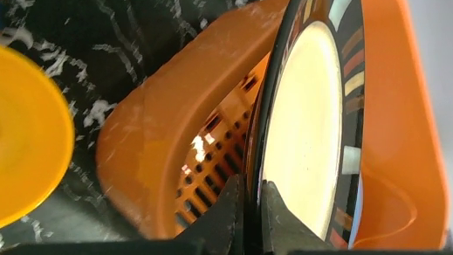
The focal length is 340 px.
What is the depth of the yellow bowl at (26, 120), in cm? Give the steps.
Real span ≈ 9.5 cm
Edge pixels: (27, 58), (27, 213)
Span in the image = 213 - 58 = 155 px
Distance = focal length × real span / span in the image = 340 × 9.5 / 155 = 20.8 cm
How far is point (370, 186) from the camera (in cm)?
48.4
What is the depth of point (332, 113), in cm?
24.7
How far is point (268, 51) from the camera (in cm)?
18.5
